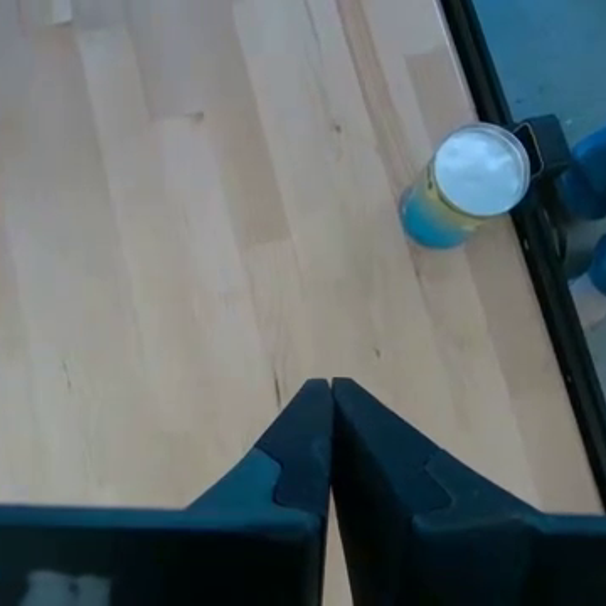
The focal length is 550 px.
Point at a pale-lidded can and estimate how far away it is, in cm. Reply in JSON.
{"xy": [470, 184], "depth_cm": 37.1}
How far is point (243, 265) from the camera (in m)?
0.461
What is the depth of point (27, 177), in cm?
46.9
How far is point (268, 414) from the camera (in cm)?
44.5
